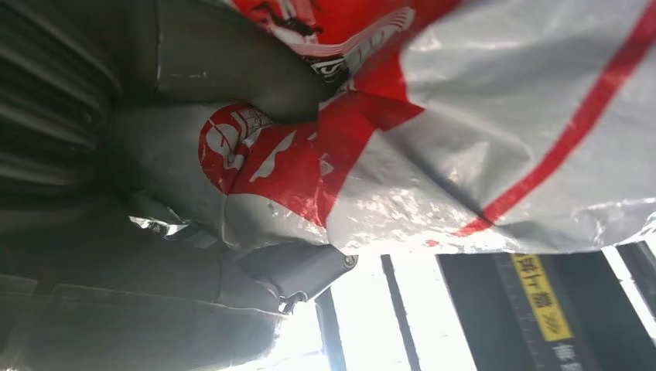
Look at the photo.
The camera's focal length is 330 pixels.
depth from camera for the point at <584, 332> About 30 centimetres
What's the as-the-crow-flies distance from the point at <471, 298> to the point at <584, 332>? About 10 centimetres
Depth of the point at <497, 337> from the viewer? About 31 centimetres
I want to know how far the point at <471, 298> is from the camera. About 33 centimetres
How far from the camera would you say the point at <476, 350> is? About 31 centimetres
